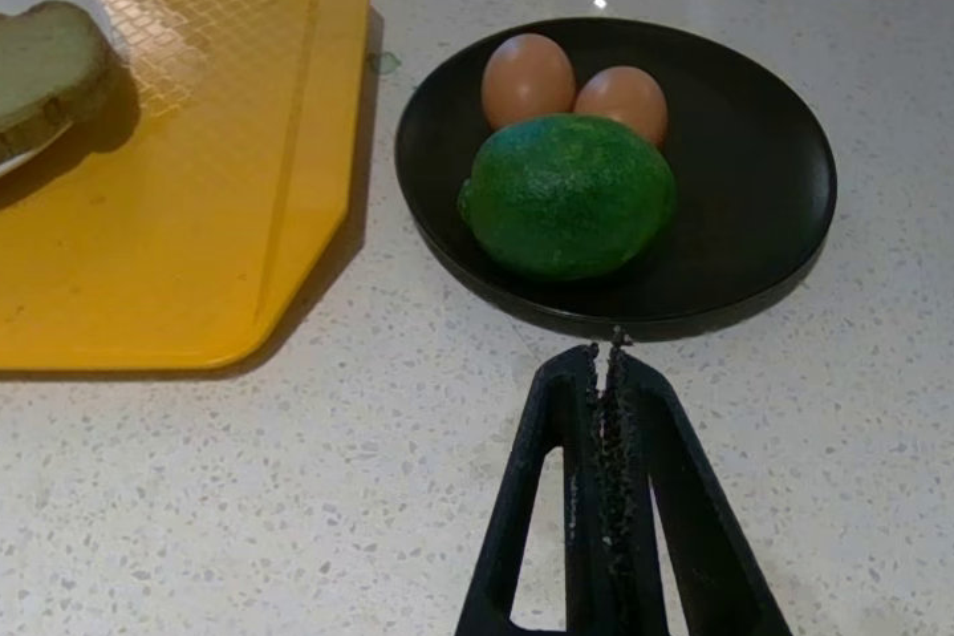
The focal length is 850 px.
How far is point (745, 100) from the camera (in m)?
0.42
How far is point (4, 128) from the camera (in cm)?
36.0
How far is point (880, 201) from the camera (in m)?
0.41
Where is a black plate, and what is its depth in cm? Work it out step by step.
Location: (733, 251)
Edge pixels: (398, 175), (835, 175)
Span in the image = 835 − 398 = 437 px
True span ≈ 19.7 cm
Distance = focal length × true span / span in the image = 850 × 19.7 / 437 = 38.3 cm
